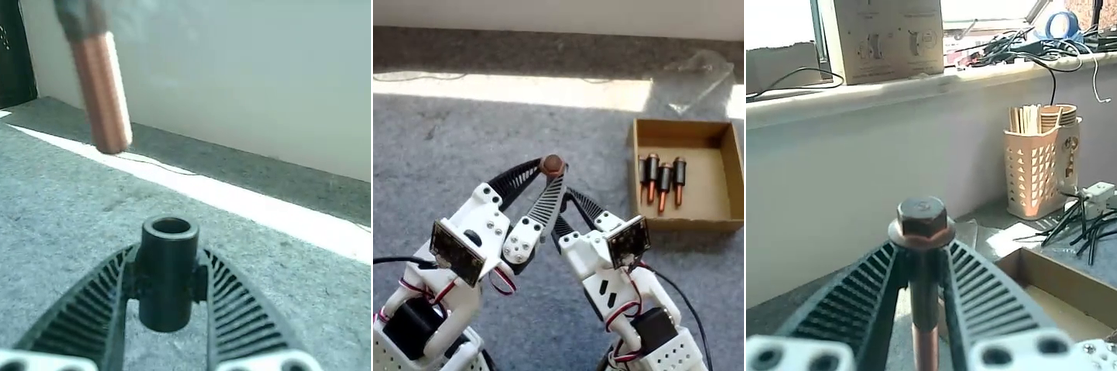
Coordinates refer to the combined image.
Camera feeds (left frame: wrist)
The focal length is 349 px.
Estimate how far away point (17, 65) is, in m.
0.705
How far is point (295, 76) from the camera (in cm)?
44.0
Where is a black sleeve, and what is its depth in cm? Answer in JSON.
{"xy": [168, 271], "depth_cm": 11.2}
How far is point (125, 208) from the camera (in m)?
0.389
